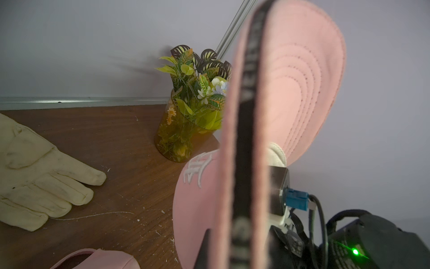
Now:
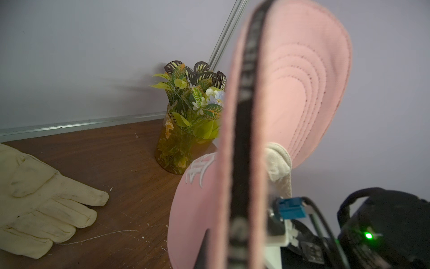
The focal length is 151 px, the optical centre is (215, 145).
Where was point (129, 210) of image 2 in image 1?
[126, 192]
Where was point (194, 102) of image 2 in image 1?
[199, 90]
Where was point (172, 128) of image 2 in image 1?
[174, 114]
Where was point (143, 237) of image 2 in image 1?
[138, 220]
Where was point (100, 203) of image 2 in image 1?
[97, 182]
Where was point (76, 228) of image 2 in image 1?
[72, 205]
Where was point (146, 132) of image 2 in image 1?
[147, 116]
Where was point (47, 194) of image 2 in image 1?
[44, 169]
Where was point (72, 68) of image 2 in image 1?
[75, 40]
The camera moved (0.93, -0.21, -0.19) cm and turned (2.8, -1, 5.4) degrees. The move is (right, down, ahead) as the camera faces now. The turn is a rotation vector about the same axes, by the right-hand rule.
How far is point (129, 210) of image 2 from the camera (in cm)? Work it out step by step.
In image 1: (126, 192)
Lens distortion: small, but non-square pixels can throw off triangulation
Depth ≈ 35.2 cm
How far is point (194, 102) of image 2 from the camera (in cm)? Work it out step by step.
In image 1: (199, 90)
Lens distortion: small
Without the rotation = (199, 90) rotated by (-2.8, 1, -5.4) degrees = (197, 100)
Disparity in x = 197 − 194 = 3 px, too small to triangulate
Depth ≈ 36.1 cm
